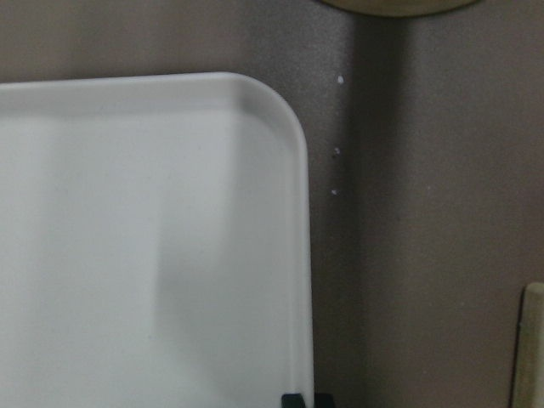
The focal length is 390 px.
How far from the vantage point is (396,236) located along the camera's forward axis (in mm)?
158

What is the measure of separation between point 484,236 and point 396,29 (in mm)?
93

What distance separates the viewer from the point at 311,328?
15.7 cm

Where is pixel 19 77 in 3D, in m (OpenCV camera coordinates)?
(-0.115, -0.056, 0.177)

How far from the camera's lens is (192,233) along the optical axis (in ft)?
0.540

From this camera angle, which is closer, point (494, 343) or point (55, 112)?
point (494, 343)

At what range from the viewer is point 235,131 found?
16.8 cm

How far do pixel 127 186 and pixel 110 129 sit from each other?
26 millimetres

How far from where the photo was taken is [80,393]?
16.1 centimetres

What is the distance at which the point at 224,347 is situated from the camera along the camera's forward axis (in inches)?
6.29

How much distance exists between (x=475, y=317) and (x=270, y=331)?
80 millimetres

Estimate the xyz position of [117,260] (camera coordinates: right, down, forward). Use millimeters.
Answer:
(-65, 24, 165)

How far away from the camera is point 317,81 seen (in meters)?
0.167

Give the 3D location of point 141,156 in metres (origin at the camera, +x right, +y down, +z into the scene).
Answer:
(-0.056, -0.020, 0.169)

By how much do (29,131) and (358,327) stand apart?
164mm

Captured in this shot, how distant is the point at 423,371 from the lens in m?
0.153

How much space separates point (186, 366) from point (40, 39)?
0.520 ft

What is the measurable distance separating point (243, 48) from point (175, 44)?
0.030m

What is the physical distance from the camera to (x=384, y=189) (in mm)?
160
